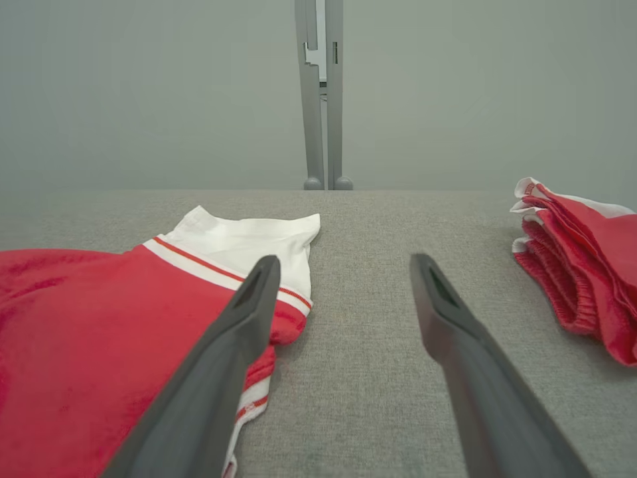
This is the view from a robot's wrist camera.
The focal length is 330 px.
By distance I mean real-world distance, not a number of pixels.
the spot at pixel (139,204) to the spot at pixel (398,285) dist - 32.2cm
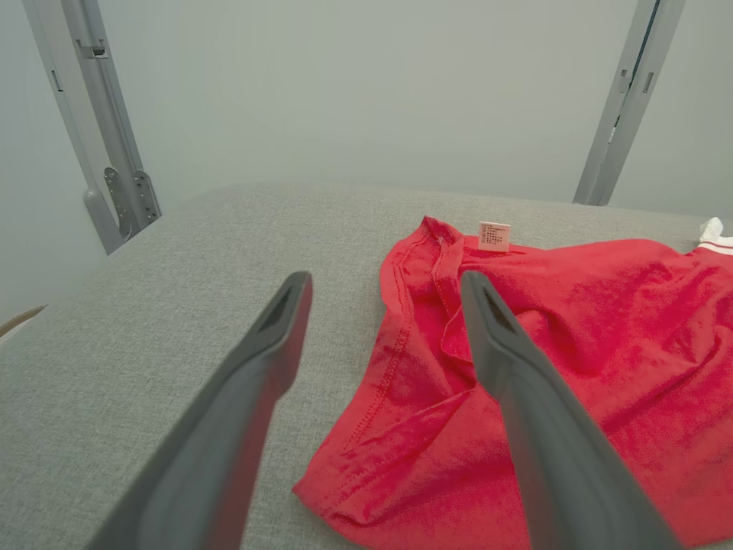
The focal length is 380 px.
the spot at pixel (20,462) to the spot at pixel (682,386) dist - 36.9cm
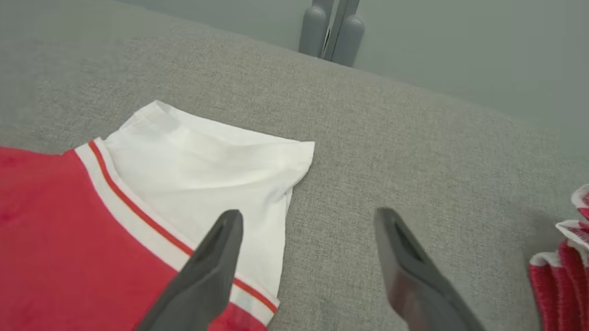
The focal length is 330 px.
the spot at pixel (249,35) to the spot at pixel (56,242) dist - 58.2cm
